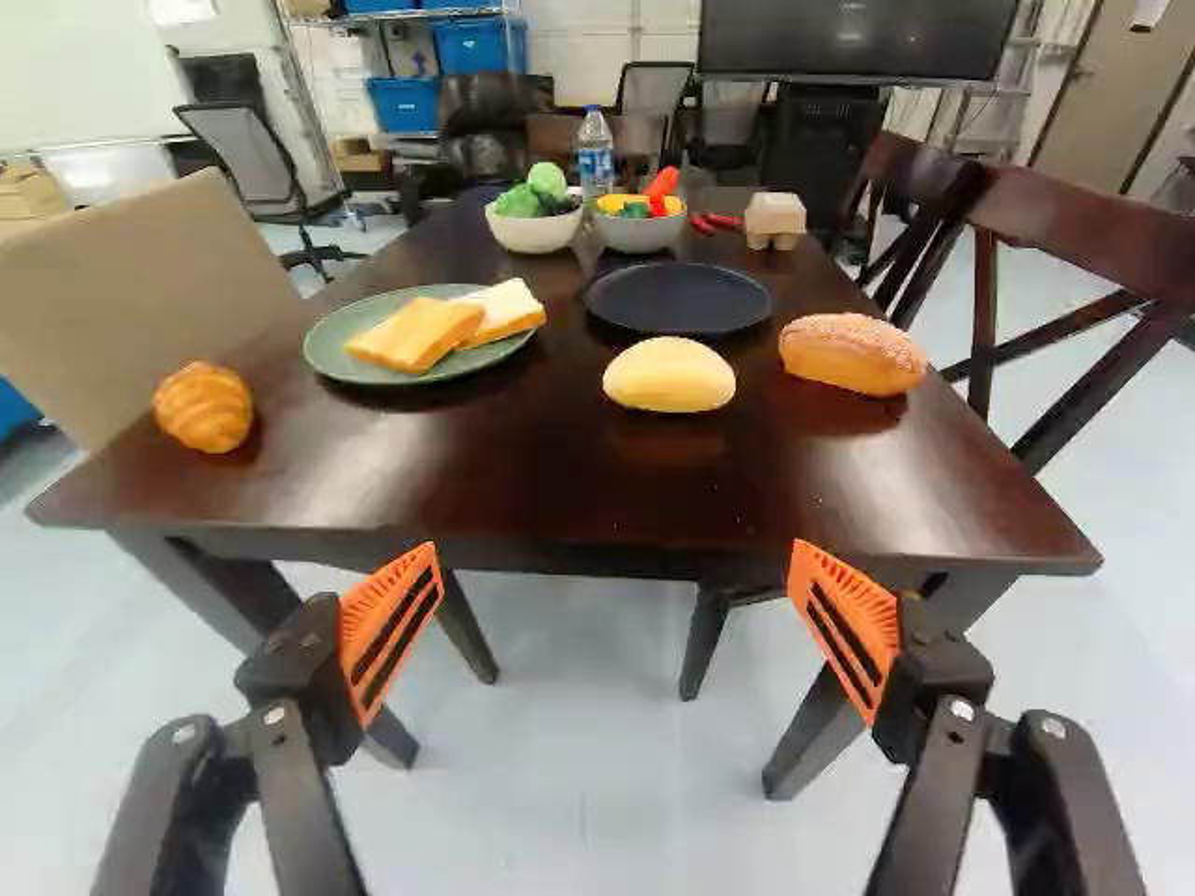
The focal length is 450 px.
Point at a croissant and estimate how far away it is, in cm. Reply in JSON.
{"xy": [204, 407], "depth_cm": 36.1}
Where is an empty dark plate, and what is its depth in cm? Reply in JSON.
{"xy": [676, 295], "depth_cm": 61.6}
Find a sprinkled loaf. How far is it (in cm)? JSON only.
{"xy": [852, 353], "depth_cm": 41.4}
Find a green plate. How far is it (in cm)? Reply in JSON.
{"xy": [335, 346], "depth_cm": 50.2}
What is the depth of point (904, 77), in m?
2.496
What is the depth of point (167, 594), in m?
1.077
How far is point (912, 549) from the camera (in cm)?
29.1
